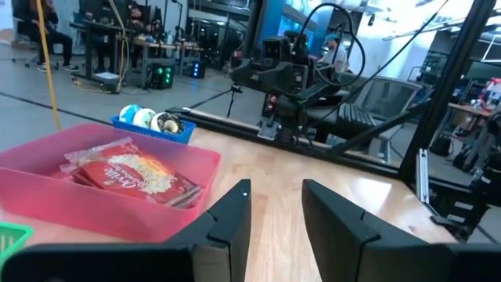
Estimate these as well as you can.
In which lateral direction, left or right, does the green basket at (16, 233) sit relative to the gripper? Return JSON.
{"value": "left"}
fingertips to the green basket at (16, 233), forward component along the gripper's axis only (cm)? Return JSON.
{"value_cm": 8.8}
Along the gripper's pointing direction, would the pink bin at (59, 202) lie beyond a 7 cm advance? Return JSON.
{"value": true}
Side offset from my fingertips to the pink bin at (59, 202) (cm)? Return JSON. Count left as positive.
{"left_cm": 23.5}
